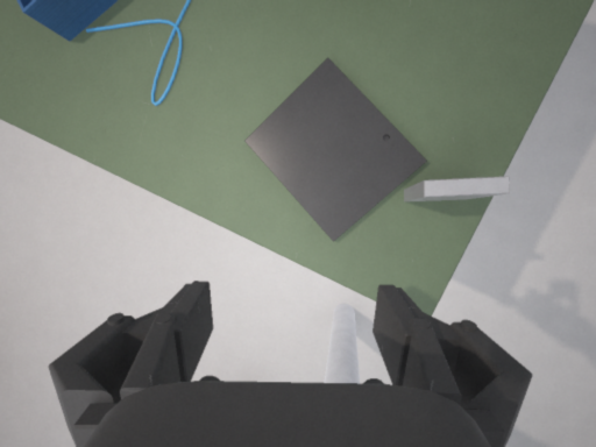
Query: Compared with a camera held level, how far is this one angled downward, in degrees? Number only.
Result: 80
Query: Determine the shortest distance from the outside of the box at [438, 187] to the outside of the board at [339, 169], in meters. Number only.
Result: 0.007
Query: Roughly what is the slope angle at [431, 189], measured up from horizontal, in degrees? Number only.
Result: 2
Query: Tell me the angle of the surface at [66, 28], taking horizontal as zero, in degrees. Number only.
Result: 90
